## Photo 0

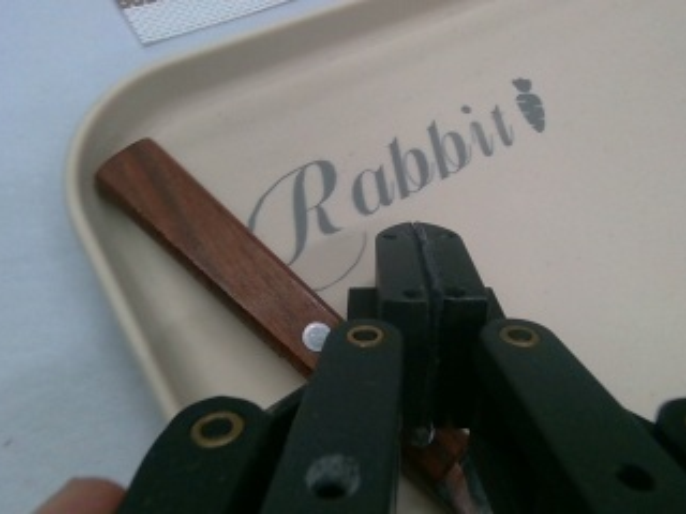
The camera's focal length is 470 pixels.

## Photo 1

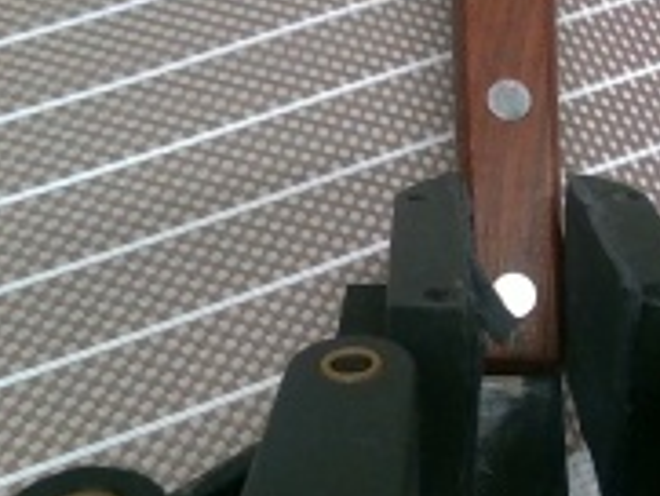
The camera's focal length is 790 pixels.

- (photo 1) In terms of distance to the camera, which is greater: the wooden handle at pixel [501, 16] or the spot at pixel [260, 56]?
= spot at pixel [260, 56]
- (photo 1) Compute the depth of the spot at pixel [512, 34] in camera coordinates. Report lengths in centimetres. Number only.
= 10.1
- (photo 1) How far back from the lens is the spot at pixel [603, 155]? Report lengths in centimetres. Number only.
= 11.9
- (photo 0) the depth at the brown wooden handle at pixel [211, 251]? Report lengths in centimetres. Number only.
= 10.2
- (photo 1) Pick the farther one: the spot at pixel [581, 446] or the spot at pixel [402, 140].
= spot at pixel [402, 140]
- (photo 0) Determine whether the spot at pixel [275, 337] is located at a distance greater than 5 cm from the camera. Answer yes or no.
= yes
